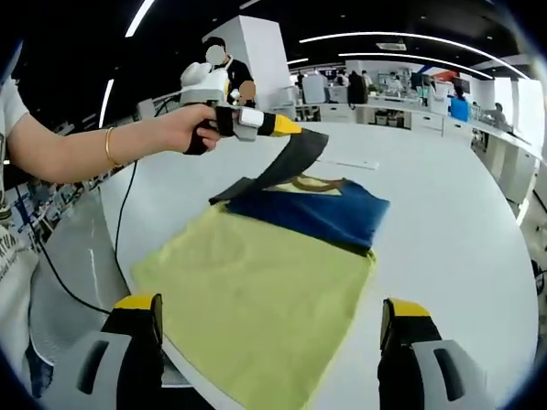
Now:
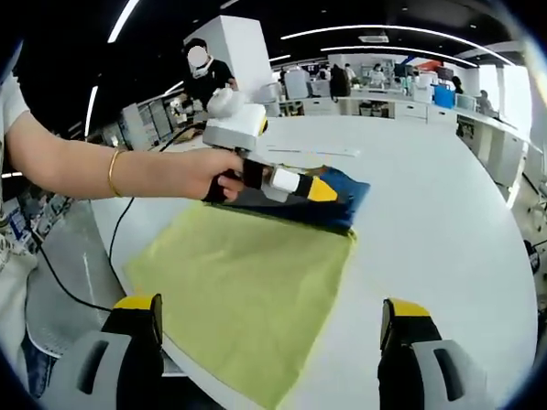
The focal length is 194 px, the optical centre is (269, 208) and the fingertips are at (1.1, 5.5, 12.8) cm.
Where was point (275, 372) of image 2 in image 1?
[286, 392]
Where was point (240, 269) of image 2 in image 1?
[253, 280]
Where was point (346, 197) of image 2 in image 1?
[366, 214]
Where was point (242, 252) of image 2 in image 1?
[256, 262]
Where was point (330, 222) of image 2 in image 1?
[349, 241]
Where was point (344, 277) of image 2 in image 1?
[361, 300]
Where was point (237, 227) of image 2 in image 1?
[252, 237]
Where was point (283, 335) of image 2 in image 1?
[296, 355]
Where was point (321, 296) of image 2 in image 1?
[337, 317]
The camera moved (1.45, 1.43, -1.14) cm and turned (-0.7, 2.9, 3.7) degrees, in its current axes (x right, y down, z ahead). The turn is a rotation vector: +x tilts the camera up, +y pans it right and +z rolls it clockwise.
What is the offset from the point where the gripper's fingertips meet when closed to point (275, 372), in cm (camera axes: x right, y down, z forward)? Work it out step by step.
In image 1: (286, 392)
Lens distortion: too large to triangulate
Depth by eye: about 13.4 cm
Right of the camera: about 0.6 cm
Down from the camera: about 15.5 cm
Offset = (right, down, depth) - fingertips = (0.6, 15.5, 13.4) - (1.1, 5.5, 12.8) = (-0.5, 10.0, 0.6) cm
Between the fingers? no
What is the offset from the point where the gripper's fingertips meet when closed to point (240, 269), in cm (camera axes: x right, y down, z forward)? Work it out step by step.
In image 1: (253, 280)
Lens distortion: too large to triangulate
Depth by eye: about 25.3 cm
Right of the camera: about -3.9 cm
Down from the camera: about 8.4 cm
Offset = (right, down, depth) - fingertips = (-3.9, 8.4, 25.3) - (1.1, 5.5, 12.8) = (-5.0, 2.9, 12.5) cm
Between the fingers? no
